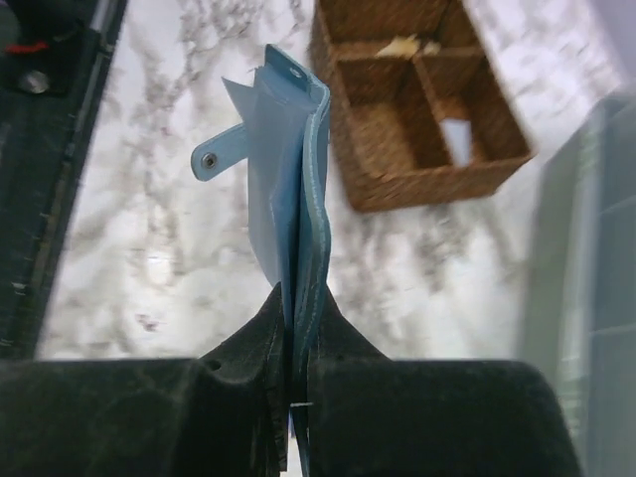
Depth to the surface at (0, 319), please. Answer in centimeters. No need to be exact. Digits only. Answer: 35
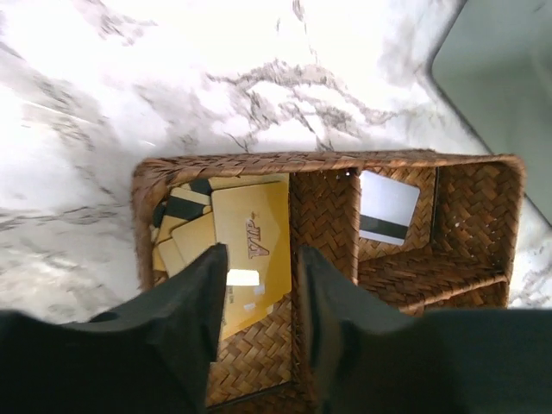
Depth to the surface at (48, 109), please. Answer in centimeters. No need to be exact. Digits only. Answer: 18
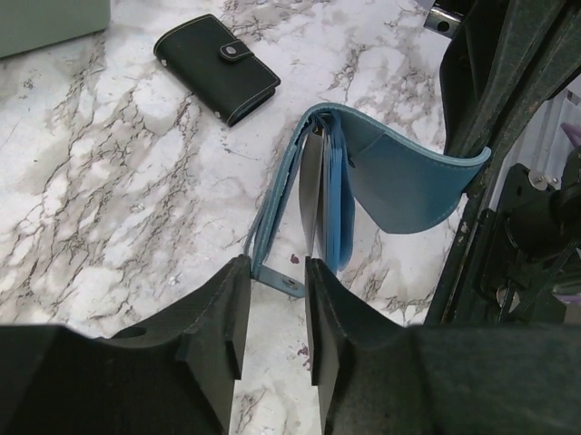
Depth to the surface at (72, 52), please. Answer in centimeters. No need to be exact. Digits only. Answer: 33
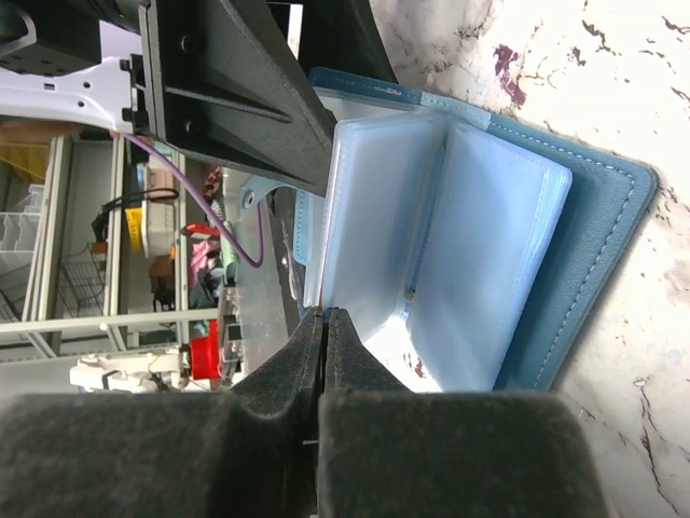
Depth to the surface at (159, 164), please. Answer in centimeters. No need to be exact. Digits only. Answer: 245
